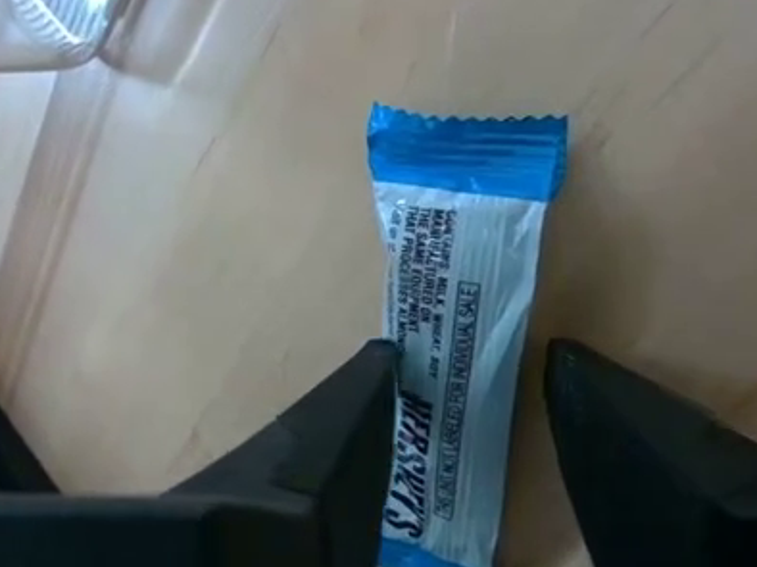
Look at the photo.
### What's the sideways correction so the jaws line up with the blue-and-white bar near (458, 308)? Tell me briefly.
It's 0.4 centimetres left.

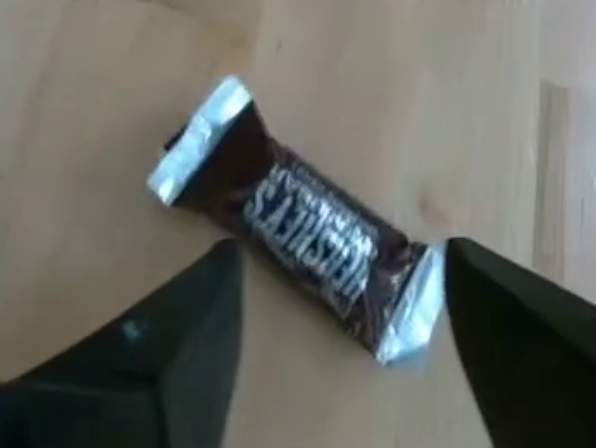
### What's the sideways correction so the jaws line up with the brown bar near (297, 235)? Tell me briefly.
It's 1.2 centimetres left.

